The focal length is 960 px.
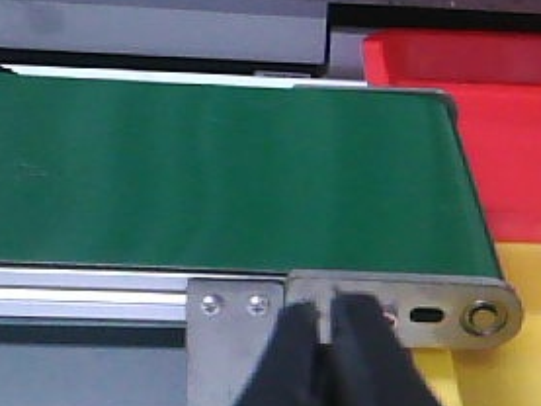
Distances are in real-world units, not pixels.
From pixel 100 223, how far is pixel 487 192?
238mm

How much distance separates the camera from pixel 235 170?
386 millimetres

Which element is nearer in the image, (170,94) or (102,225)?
(102,225)

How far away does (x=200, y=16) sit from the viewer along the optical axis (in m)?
0.63

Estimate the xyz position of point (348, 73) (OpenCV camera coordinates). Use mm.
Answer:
(53, -88, 647)

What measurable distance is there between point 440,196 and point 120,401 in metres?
0.14

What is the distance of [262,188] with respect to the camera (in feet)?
1.23

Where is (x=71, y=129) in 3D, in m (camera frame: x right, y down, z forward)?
(-0.084, -0.031, 0.410)

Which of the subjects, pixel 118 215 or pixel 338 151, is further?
pixel 338 151

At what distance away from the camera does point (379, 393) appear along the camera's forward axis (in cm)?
9.1

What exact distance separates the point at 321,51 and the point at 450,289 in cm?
34.2

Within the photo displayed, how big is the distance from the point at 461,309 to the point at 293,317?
0.23 meters

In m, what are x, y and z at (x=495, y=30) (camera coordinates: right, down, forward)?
(0.149, -0.114, 0.623)

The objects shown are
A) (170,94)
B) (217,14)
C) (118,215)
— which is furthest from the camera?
(217,14)

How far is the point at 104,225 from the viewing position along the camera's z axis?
0.35m

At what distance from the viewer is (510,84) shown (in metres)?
0.63

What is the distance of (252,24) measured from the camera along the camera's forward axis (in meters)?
0.63

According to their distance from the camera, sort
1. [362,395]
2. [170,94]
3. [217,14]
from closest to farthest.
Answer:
[362,395], [170,94], [217,14]

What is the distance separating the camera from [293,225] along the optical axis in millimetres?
353

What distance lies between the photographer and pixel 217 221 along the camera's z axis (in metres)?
0.35

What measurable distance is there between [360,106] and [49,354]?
0.561 feet

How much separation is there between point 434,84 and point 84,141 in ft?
0.98

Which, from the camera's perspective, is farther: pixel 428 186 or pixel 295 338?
pixel 428 186
